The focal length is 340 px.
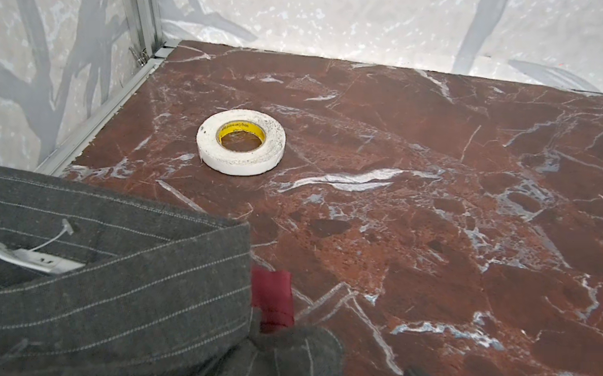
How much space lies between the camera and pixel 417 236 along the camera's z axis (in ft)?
0.80

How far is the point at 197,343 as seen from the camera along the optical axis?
100 millimetres

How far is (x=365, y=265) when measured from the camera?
8.76 inches

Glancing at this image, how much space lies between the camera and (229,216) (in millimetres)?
233

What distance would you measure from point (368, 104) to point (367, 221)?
0.14 m

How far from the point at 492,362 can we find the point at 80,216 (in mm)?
210

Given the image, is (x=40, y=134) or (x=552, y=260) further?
(x=40, y=134)

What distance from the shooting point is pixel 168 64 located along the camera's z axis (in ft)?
1.21

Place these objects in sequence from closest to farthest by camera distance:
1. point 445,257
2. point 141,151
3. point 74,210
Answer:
point 74,210 < point 445,257 < point 141,151

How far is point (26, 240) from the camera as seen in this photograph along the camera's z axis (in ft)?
0.40

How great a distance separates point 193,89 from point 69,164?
0.473 ft

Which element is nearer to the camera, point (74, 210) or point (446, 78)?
point (74, 210)

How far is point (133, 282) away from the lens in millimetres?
98

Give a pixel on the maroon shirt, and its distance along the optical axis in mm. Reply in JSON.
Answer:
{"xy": [272, 297], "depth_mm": 157}

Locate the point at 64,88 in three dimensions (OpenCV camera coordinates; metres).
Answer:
(-0.254, -0.100, 0.325)

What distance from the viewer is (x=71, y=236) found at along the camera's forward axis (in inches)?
4.91

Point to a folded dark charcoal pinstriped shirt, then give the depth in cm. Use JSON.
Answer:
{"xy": [9, 322], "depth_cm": 8.0}

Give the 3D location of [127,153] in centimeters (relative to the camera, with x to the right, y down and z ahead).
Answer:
(-14.5, -2.7, 26.3)

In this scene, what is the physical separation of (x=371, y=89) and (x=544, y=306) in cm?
22.5
